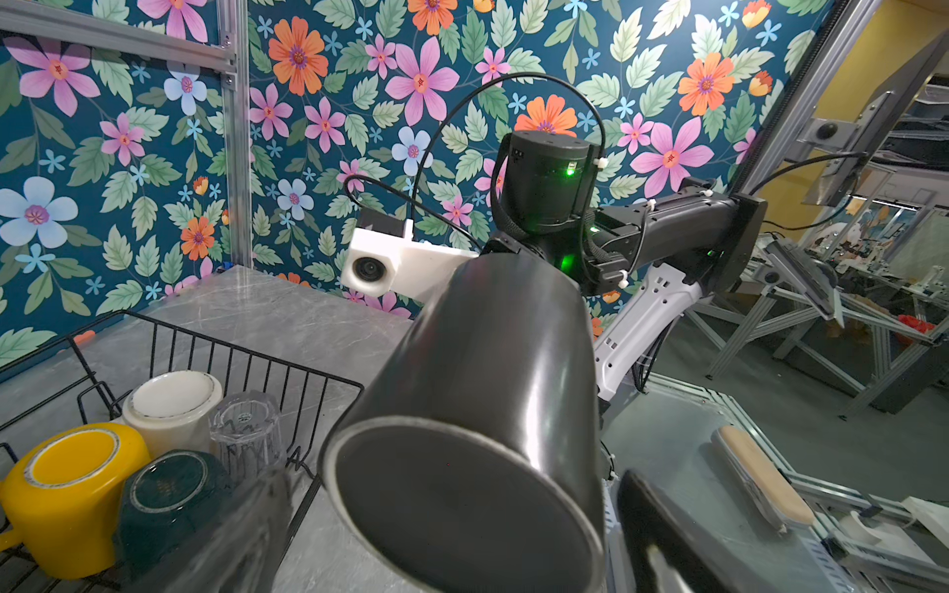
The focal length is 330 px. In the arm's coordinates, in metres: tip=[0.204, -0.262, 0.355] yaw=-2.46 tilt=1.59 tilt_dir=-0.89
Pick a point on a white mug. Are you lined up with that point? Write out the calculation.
White mug: at (166, 408)
Where the gripper would land if lowered vertically: (452, 491)
Gap right in the image ≈ -0.251 m
Gap up in the image ≈ 0.200 m
Image right, in the arm's axes = (cos(yaw), sin(yaw)) = (cos(-2.46), sin(-2.46)) = (-0.777, -0.630)
Image up, in the arm's axes = (-sin(yaw), cos(yaw)) = (0.630, -0.777)
Move = gap right * image right + gap up * image up = -0.251 * (-0.777, -0.630) + 0.200 * (0.630, -0.777) = (0.321, 0.003) m
New position = tip + move = (0.204, -0.262) + (0.321, 0.003) = (0.525, -0.259) m
Distance to move = sqrt(0.321^2 + 0.003^2) = 0.321 m
Lined up (within 0.02 m)? 0.321 >= 0.02, so no
